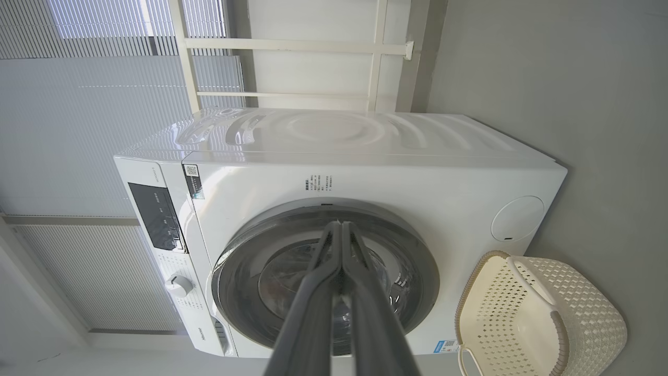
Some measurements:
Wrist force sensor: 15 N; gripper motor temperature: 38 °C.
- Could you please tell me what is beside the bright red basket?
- The basket is cream, not red; a white appliance is beside it.
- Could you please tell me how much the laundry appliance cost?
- The photo can't show its price.
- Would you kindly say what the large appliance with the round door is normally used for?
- Washing or drying clothes.
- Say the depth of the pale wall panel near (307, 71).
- 111.1 centimetres.
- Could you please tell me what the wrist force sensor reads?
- The wrist force sensor reads 15 N.
